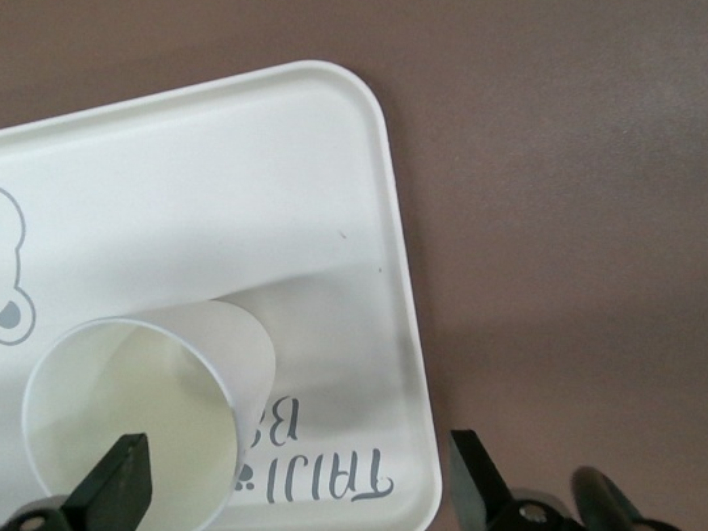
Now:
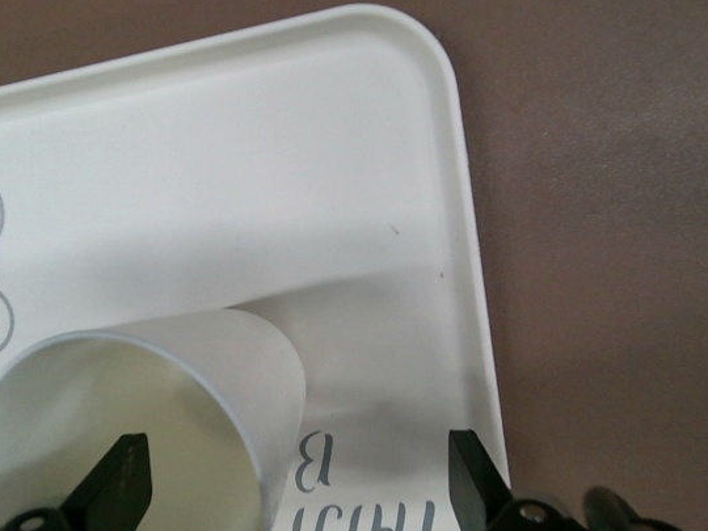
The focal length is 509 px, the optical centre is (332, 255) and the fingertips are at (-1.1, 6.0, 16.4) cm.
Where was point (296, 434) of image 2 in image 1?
[269, 399]
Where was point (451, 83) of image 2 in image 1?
[380, 121]
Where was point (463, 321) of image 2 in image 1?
[397, 307]
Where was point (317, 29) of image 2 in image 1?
[276, 79]
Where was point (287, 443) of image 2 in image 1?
[262, 406]
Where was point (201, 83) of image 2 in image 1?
[185, 120]
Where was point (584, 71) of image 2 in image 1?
[486, 108]
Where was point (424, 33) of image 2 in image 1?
[358, 82]
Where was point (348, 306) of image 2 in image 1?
[307, 296]
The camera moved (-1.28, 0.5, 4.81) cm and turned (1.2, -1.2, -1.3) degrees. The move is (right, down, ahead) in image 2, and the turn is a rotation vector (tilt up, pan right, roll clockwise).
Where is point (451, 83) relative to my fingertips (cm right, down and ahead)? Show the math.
Same point in image 1: (380, 121)
Lens distortion: small
Corrected for the turn = (380, 121) rotated by (-1.2, 1.2, 1.3) degrees = (393, 133)
Disparity in x = 393 - 451 = -58 px
Pixels from centre = 393 - 332 = 61 px
Depth = (focal length * move right - pixels from centre * move ahead) / disparity = (509 * (-1.28) - 61 * 4.81) / (-58) = (-651.52 - 293.41) / (-58) = -944.93 / (-58) = 16.3 cm
Right of the camera = (x - centre x) * depth / focal length = (451 - 332) * 16.3 / 509 = 3.8 cm
Down from the camera = (y - centre y) * depth / focal length = (83 - 255) * 16.3 / 509 = -5.5 cm
Offset = (right, down, depth) - fingertips = (3.8, -5.5, 16.3) - (-1.1, 6.0, 16.4) = (4.9, -11.5, -0.1) cm
Between the fingers? no
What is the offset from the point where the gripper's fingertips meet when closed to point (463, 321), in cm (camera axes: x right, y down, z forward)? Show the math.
Same point in image 1: (397, 307)
Lens distortion: small
Corrected for the turn = (397, 307) rotated by (-1.2, 1.2, 1.3) degrees = (407, 320)
Disparity in x = 407 - 463 = -56 px
Pixels from centre = 407 - 332 = 75 px
Depth = (focal length * move right - pixels from centre * move ahead) / disparity = (509 * (-1.28) - 75 * 4.81) / (-56) = (-651.52 - 360.75) / (-56) = -1012.27 / (-56) = 18.1 cm
Right of the camera = (x - centre x) * depth / focal length = (463 - 332) * 18.1 / 509 = 4.7 cm
Down from the camera = (y - centre y) * depth / focal length = (321 - 255) * 18.1 / 509 = 2.3 cm
Offset = (right, down, depth) - fingertips = (4.7, 2.3, 18.1) - (-1.1, 6.0, 16.4) = (5.8, -3.7, 1.7) cm
Between the fingers? no
